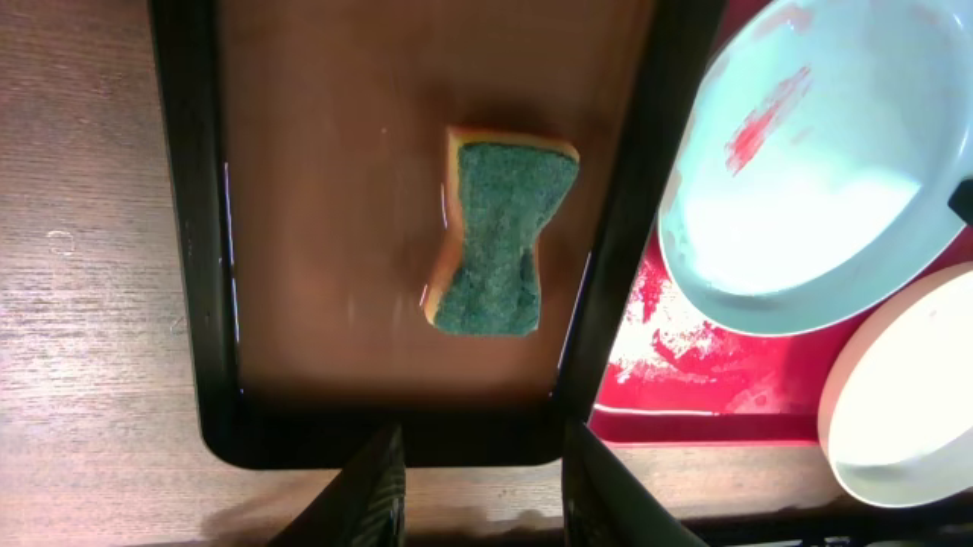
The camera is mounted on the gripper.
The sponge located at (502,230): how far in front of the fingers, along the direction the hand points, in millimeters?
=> About 130 millimeters, forward only.
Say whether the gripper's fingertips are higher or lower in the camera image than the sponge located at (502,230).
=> In the camera image, the gripper's fingertips appear lower than the sponge located at (502,230).
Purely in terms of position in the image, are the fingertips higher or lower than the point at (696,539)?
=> The fingertips are higher in the image.
